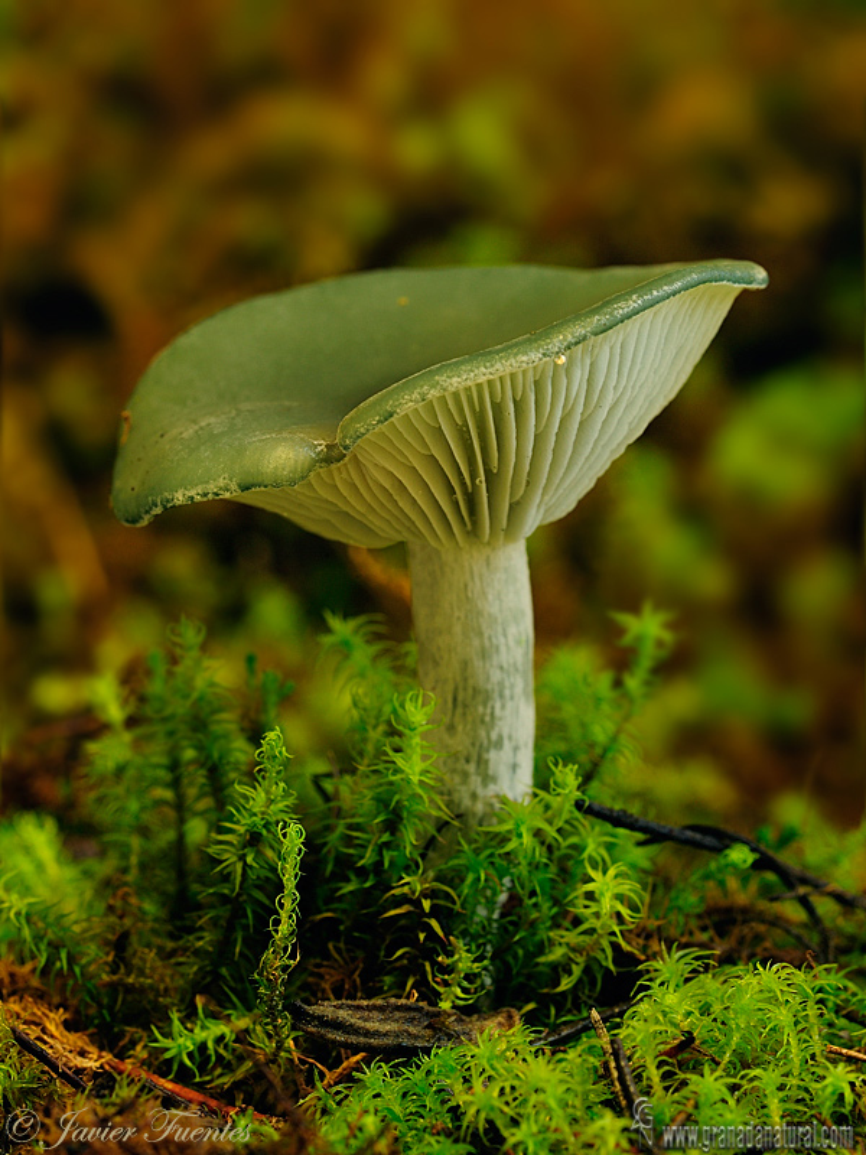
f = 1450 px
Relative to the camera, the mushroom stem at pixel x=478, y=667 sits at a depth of 14 centimetres.
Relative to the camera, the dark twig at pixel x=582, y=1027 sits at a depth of 12 centimetres.
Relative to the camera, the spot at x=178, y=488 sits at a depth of 12 centimetres.
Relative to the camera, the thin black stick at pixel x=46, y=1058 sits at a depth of 12 centimetres.
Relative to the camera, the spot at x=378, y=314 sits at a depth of 14 centimetres.
